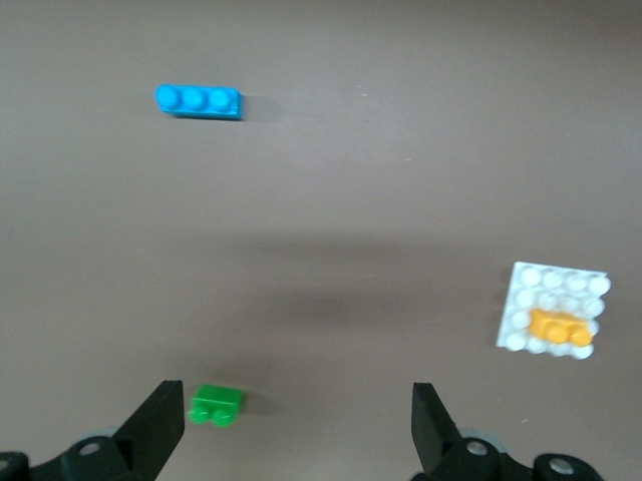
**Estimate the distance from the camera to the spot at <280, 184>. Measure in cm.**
52.8

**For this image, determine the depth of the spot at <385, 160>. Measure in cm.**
51.9

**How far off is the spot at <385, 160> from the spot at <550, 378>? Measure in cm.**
40.5

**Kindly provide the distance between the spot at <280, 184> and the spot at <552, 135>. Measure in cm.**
36.6

